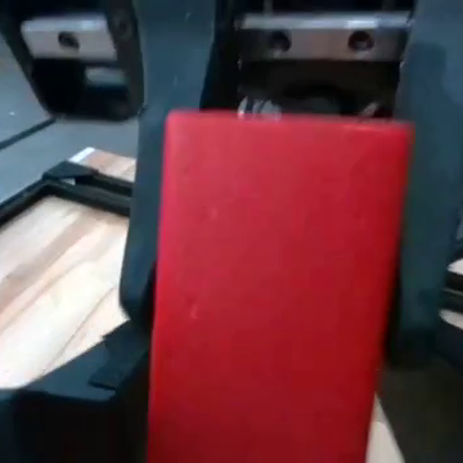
How far are the gripper fingertips from the red block located at x=275, y=275, in meters? Just the number.
0.044
